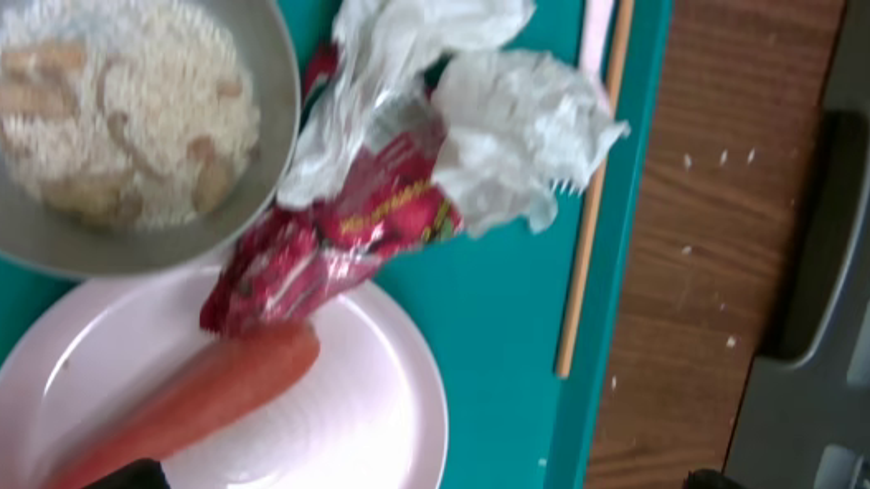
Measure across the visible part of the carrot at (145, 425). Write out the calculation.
Real size ≈ 11.9 cm
Edge pixels: (53, 476), (314, 333)
Size in the image = √((314 − 53)² + (476 − 333)²) = 298 px
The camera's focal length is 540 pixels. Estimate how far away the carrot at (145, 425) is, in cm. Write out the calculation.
Depth = focal length × real size / size in the image = 540 × 11.9 / 298 = 21.6 cm
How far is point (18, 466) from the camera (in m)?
0.207
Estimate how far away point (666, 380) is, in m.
0.322
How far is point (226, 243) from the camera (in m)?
0.180
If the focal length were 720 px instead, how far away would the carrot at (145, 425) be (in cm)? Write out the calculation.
Depth = focal length × real size / size in the image = 720 × 11.9 / 298 = 28.8 cm
